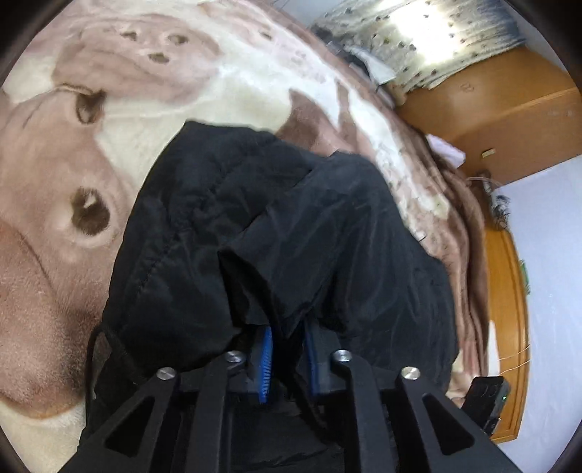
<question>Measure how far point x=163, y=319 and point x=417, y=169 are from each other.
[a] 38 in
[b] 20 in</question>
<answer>[a]</answer>
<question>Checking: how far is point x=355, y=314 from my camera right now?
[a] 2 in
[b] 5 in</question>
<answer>[b]</answer>
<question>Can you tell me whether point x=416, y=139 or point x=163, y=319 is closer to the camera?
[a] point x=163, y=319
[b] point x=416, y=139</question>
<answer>[a]</answer>
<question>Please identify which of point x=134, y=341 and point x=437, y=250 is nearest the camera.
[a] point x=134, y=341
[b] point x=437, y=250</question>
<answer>[a]</answer>
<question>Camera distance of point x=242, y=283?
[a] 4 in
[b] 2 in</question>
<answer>[a]</answer>
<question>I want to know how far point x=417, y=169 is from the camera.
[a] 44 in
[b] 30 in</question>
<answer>[b]</answer>
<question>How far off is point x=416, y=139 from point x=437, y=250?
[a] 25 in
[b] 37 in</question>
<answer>[a]</answer>
